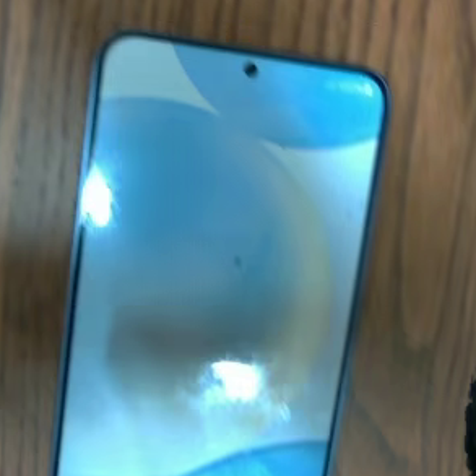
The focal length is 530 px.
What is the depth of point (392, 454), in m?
0.162
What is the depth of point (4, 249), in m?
0.138
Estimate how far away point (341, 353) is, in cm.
14.7
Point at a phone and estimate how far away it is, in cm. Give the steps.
Position in the image: (218, 273)
Endpoints: (73, 263), (355, 300)
Apparent size = sqrt((355 - 73)**2 + (300 - 263)**2) = 284 px
Actual size ~ 7.6 cm
Distance = focal length * actual size / apparent size = 530 * 7.6 / 284 = 14.2 cm
